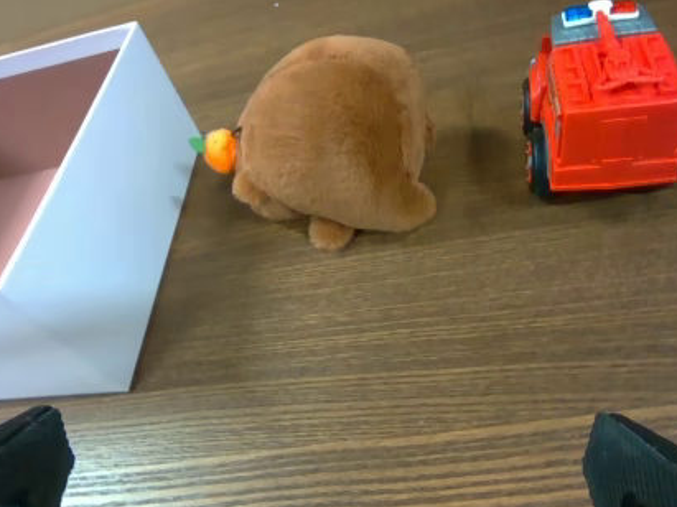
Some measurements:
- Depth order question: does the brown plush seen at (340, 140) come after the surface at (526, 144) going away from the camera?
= nope
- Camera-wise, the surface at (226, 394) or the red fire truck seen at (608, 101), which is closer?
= red fire truck seen at (608, 101)
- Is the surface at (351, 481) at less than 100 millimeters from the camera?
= nope
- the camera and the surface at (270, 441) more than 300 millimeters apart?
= nope
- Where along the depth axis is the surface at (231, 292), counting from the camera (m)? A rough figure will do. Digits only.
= 0.28
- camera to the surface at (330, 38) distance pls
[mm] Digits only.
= 247
